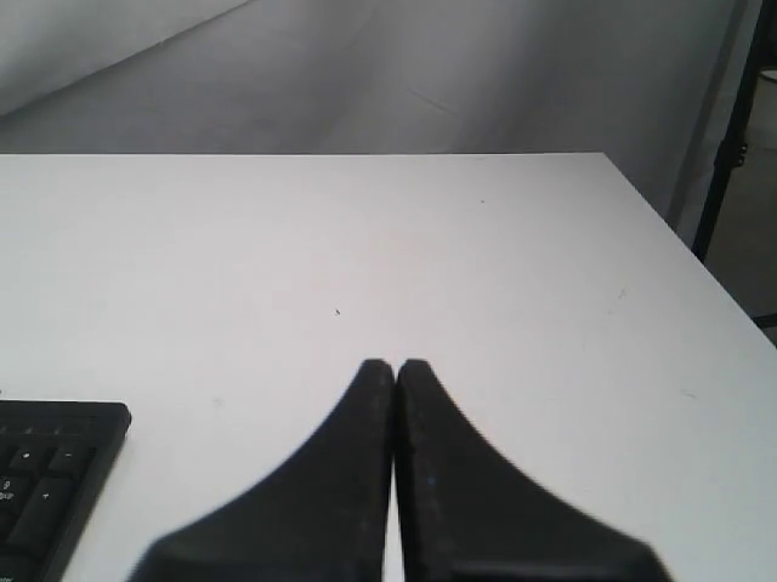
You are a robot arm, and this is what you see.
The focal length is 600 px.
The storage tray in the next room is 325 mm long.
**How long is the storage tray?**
The storage tray is 325 mm long.

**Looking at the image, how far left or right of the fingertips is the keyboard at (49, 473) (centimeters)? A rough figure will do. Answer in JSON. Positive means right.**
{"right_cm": -16}

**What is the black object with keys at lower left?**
A keyboard

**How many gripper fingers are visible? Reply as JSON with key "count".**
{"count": 2}

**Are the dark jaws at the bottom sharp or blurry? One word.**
Blurry

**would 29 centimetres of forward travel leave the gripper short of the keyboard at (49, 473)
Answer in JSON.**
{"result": false}

